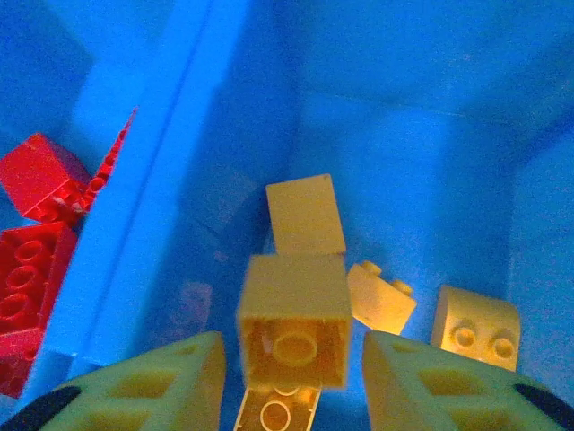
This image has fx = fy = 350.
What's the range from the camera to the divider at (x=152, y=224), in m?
0.087 m
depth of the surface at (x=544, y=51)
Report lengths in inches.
5.8 in
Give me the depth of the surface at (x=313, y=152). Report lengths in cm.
20.6 cm
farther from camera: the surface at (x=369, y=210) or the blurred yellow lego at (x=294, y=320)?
the surface at (x=369, y=210)
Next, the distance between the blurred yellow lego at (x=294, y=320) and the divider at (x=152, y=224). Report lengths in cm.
4.3 cm
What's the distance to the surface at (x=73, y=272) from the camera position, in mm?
87 mm
